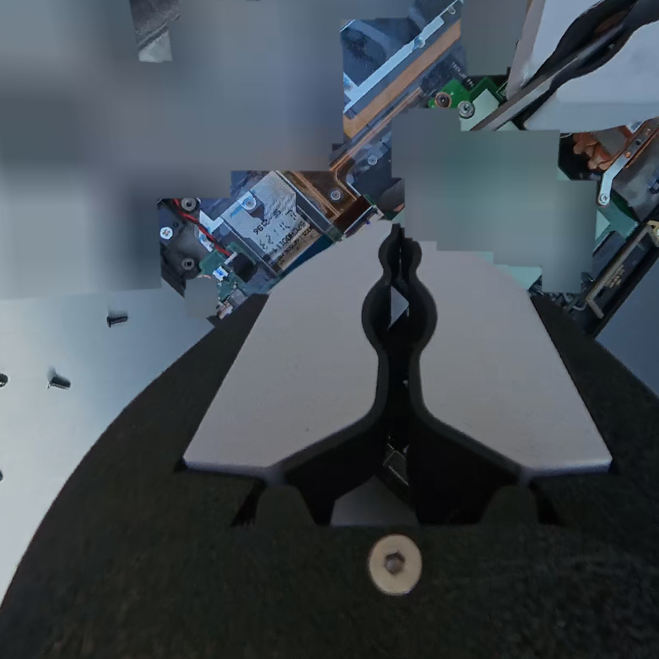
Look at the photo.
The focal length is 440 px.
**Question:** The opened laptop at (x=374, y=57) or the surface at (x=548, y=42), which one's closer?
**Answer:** surface at (x=548, y=42)

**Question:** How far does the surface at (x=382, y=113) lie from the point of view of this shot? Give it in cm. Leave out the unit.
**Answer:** 15.5

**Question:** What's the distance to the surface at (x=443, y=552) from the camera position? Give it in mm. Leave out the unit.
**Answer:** 53

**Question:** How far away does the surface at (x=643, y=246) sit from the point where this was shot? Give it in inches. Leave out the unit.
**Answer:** 6.5

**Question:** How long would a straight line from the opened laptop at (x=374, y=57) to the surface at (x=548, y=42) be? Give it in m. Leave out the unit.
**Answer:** 0.070

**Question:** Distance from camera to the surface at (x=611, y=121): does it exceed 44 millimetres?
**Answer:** Yes

